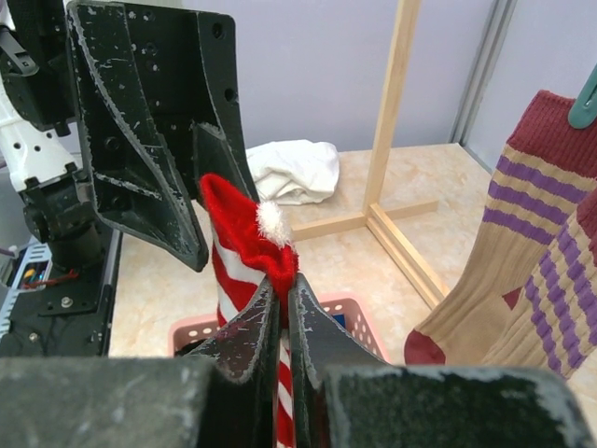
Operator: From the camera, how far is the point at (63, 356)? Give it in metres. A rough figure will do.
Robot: Approx. 0.47 metres
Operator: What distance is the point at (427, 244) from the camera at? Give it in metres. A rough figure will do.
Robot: Approx. 0.65 metres
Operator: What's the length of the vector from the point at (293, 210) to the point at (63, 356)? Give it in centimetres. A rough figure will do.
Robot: Approx. 39 centimetres
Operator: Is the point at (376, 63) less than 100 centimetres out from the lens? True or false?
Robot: True
